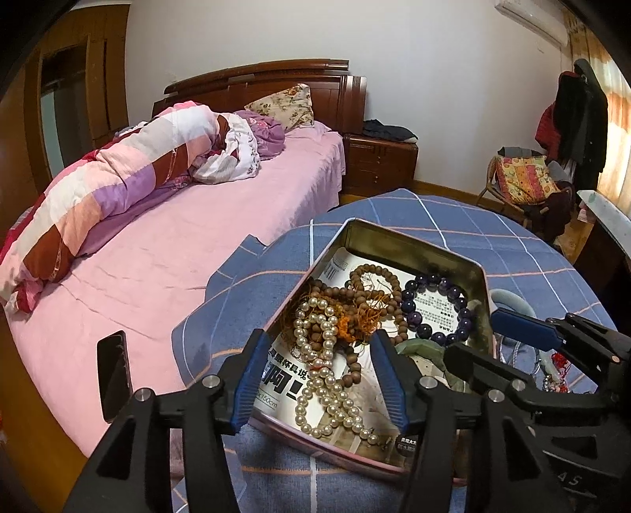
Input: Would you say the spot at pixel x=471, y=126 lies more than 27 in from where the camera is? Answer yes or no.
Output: yes
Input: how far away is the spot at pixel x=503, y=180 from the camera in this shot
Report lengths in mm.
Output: 1079 mm
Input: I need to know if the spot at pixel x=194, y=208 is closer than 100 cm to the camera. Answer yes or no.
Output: yes
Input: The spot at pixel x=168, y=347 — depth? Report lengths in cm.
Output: 32 cm
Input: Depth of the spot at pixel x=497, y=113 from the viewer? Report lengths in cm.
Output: 130 cm
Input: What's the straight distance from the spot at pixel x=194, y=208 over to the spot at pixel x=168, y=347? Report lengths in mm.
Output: 477 mm
